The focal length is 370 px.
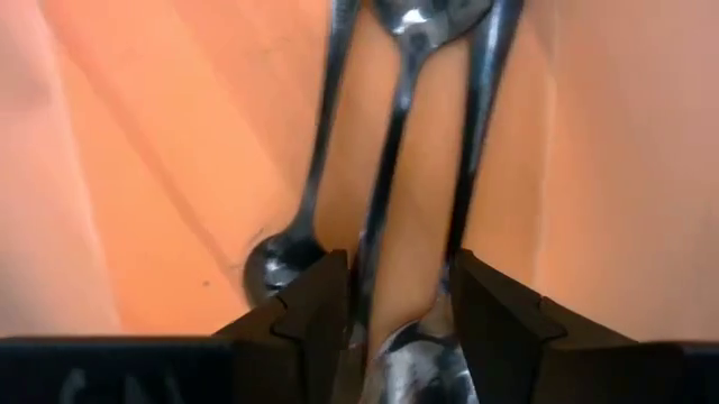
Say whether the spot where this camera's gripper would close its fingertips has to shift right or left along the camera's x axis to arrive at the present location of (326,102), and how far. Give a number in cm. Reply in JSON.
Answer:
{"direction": "left", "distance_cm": 2.2}

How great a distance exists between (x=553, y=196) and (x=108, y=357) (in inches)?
4.49

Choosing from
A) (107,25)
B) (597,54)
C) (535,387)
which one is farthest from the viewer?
(107,25)

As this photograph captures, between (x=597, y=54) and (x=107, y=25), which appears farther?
(x=107, y=25)

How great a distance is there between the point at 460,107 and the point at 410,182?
2.7 cm

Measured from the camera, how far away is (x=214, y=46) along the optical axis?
0.119 meters

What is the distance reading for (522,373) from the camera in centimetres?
6.4

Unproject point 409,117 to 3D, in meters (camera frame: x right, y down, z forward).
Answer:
(0.014, -0.026, 0.110)

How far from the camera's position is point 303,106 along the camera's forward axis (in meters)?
0.118

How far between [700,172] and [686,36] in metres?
0.038

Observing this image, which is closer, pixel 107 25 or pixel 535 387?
pixel 535 387

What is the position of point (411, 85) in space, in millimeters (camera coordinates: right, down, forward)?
(14, -35, 107)

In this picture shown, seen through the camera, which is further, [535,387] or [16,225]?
[16,225]

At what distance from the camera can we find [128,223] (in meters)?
0.143

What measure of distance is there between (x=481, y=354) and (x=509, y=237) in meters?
0.046

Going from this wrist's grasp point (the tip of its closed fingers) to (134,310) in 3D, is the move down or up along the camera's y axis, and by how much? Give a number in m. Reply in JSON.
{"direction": "down", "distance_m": 0.026}

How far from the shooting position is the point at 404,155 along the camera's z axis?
0.373 ft

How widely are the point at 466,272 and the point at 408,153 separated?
0.140 feet

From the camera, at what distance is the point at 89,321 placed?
0.160m

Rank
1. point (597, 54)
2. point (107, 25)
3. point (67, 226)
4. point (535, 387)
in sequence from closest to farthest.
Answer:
point (535, 387) → point (597, 54) → point (107, 25) → point (67, 226)

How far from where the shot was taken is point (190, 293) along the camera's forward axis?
0.144 metres

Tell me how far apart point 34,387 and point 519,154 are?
0.113 metres

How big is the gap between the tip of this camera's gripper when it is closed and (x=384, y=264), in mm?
15

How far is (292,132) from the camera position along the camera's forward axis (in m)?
0.121

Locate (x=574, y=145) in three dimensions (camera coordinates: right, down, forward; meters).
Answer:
(0.062, -0.018, 0.107)

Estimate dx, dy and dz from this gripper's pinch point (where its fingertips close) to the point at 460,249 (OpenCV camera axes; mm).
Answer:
(19, -5, 3)

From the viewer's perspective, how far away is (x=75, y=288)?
0.514 ft
